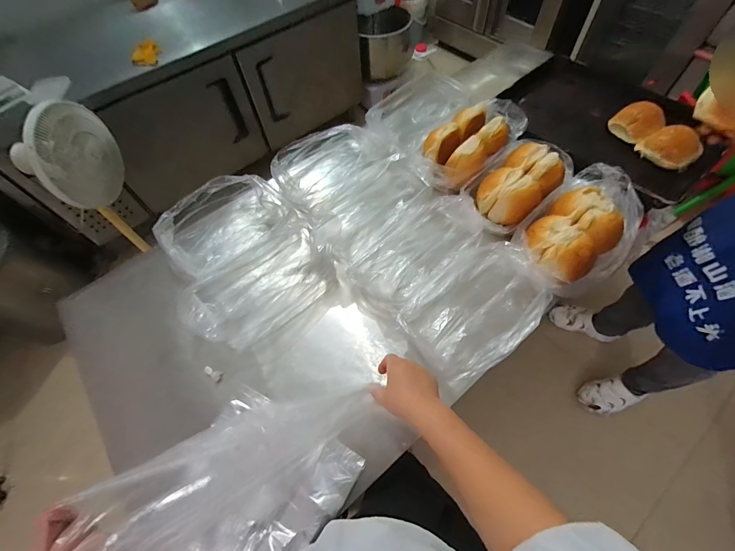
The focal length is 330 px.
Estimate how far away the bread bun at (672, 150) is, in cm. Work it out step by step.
Opposite edges: (633, 147), (703, 147)
Actual size ≈ 19.3 cm
Size in the image = 703 - 633 = 70 px
Depth = focal length * actual size / size in the image = 330 * 19.3 / 70 = 91.0 cm
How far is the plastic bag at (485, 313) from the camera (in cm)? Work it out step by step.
Opposite edges: (424, 364), (528, 260)
Actual size ≈ 31.8 cm
Size in the image = sqrt((528 - 424)^2 + (364 - 260)^2) = 147 px
Depth = focal length * actual size / size in the image = 330 * 31.8 / 147 = 71.4 cm
